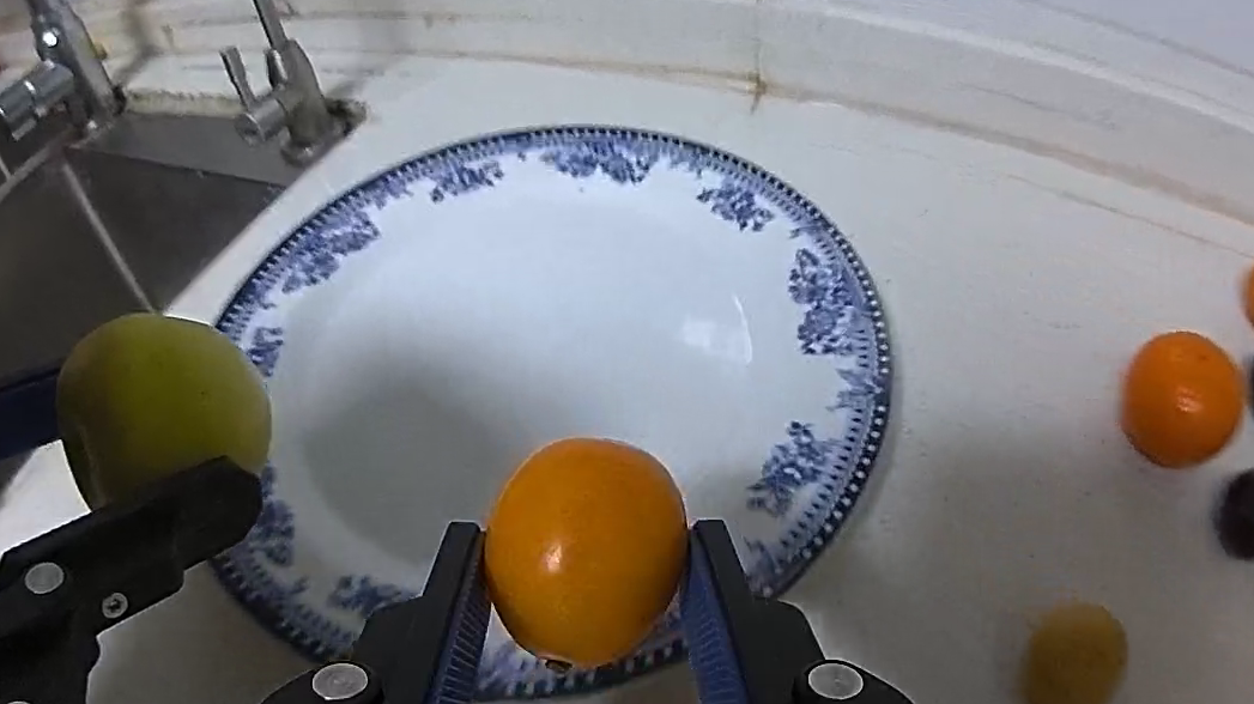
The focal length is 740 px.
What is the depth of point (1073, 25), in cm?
23.7
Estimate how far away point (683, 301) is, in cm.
23.2
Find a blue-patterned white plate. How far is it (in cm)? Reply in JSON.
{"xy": [827, 287], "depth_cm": 21.8}
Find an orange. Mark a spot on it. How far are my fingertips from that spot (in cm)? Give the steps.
Where the fingertips would meet: at (589, 546), depth ≈ 12.9 cm
Orange: at (583, 545), depth ≈ 10.6 cm
Forward = object depth - fingertip depth = 10.6 - 12.9 = -2.3 cm
Right of the fingertips ≈ -0.1 cm
Down from the fingertips ≈ -0.7 cm
Total distance = √(forward² + right² + down²) = √((-2.3)² + (-0.1)² + (-0.7)²) = 2.4 cm
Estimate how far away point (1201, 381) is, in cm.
15.0
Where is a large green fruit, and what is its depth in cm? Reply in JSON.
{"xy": [162, 401], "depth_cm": 12.9}
